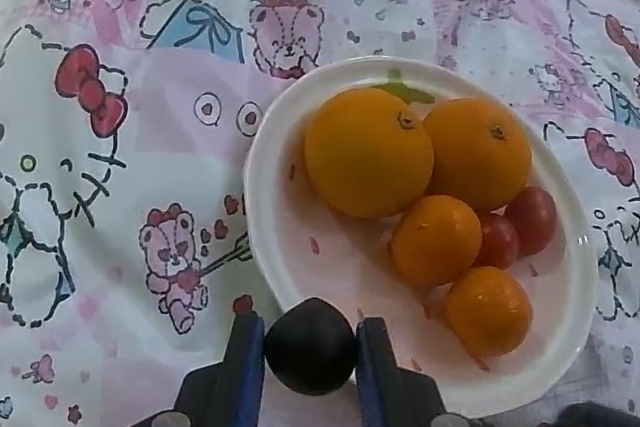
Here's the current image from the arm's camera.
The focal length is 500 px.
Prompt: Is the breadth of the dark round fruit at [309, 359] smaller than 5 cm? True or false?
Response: true

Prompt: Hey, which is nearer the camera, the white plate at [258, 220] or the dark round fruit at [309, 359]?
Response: dark round fruit

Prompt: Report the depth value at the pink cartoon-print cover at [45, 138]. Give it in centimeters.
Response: 19.9

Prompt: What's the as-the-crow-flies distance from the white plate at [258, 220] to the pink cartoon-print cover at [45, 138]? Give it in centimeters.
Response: 10.2

